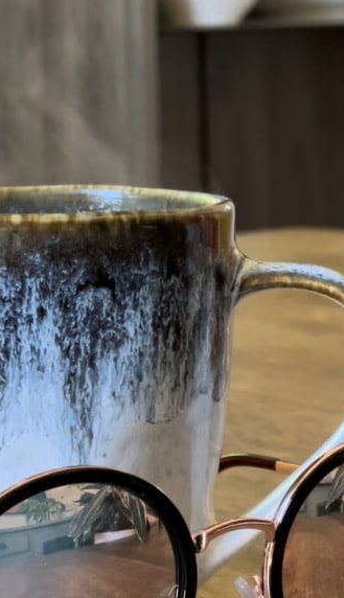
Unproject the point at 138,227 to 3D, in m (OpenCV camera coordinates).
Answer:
(-0.01, -0.02, 0.30)

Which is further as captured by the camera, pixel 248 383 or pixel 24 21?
pixel 24 21

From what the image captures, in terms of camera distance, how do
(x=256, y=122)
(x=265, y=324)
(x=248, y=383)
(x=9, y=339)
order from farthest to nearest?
(x=256, y=122), (x=265, y=324), (x=248, y=383), (x=9, y=339)

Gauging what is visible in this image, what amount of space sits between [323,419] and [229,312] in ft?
0.88

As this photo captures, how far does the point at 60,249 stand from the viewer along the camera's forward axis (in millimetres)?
294

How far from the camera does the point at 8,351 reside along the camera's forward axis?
30cm

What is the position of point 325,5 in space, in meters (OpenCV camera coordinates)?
(0.23, -0.45, 1.88)

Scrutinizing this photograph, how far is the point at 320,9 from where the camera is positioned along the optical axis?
1894 millimetres

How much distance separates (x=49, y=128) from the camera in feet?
5.68

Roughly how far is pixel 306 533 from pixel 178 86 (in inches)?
70.6

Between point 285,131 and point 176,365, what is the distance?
191cm

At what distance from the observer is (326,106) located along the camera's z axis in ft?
7.21

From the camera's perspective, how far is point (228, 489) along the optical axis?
47 centimetres

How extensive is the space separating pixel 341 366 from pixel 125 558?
42 centimetres

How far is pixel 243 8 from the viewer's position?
1795 mm

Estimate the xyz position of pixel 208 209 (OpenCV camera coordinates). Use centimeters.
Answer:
(1, -2, 32)

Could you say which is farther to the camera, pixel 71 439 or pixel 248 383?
pixel 248 383

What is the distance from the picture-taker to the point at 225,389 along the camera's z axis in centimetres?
34

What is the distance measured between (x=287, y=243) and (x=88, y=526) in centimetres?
90

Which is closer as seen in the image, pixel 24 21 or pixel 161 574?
pixel 161 574

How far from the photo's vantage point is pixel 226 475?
494 mm

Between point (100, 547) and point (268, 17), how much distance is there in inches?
68.5

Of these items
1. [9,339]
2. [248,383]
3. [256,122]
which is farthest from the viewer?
[256,122]
